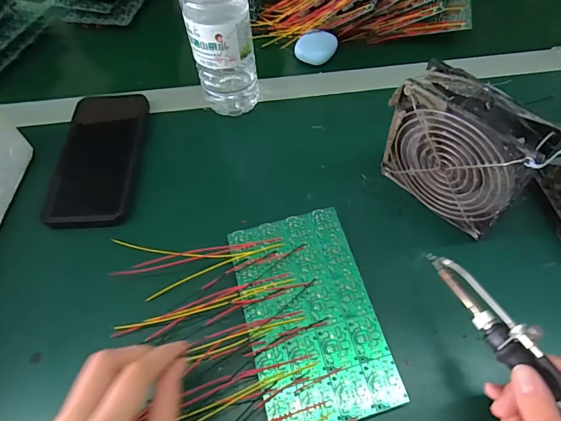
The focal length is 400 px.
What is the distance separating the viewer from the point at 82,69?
0.679 m

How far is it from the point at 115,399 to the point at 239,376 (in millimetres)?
97

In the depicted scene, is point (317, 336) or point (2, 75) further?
point (2, 75)

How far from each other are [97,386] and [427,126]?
0.965 feet

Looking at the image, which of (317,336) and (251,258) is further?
(251,258)

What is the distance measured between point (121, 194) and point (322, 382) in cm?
25.7

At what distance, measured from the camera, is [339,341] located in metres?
0.310

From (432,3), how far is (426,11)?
0.012 m

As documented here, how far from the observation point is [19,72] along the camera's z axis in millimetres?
576

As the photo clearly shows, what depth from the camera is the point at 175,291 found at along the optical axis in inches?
13.82

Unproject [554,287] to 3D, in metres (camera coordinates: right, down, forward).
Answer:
(0.243, 0.068, 0.335)

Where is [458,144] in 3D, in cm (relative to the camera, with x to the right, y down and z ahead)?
(14.1, -5.2, 30.4)

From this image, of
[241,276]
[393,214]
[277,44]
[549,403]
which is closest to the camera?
[549,403]

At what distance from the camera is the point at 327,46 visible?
509 mm

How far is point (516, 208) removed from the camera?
374mm

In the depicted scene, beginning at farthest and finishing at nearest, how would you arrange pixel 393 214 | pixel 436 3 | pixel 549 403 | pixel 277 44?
pixel 277 44
pixel 436 3
pixel 393 214
pixel 549 403

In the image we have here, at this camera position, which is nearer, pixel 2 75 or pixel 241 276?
pixel 241 276

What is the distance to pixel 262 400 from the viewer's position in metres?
0.293

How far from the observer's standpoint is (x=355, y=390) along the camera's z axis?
0.290 metres

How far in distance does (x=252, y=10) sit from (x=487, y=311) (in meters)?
0.485

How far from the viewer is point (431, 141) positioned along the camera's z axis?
323mm

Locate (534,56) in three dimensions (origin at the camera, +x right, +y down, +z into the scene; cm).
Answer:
(34.2, -20.7, 51.0)

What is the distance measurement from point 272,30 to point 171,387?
18.82 inches
